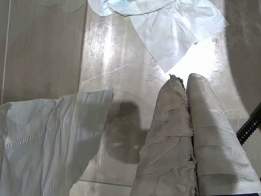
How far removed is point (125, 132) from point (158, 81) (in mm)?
127

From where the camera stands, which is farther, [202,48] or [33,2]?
[202,48]

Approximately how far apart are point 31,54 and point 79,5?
20.2cm

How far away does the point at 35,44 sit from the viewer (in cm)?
40.3

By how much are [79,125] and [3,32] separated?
0.14 meters

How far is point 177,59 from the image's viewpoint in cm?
59.0

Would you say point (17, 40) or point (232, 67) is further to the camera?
point (232, 67)

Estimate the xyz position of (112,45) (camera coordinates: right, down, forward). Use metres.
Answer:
(-0.036, -0.108, 0.602)

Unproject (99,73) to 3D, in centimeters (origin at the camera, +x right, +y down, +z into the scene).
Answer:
(-6.3, -5.0, 60.7)

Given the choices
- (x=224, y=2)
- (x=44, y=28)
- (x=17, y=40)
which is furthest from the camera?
(x=224, y=2)

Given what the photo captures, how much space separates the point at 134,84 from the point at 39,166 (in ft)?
1.33

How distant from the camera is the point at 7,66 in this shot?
0.35 meters

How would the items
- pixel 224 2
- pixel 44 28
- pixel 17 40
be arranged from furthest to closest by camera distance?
pixel 224 2 → pixel 44 28 → pixel 17 40

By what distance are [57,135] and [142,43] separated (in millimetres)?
397

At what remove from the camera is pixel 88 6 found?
0.60m

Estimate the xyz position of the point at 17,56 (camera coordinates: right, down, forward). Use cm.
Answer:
(-13.8, -5.0, 36.6)

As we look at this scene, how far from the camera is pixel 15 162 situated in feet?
0.57

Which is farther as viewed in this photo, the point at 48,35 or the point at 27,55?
the point at 48,35

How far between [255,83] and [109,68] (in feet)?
1.01

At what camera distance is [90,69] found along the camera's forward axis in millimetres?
609

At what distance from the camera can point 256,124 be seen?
0.59 metres

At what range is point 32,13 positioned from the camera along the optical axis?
1.267 ft

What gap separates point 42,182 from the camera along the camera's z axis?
22.0cm
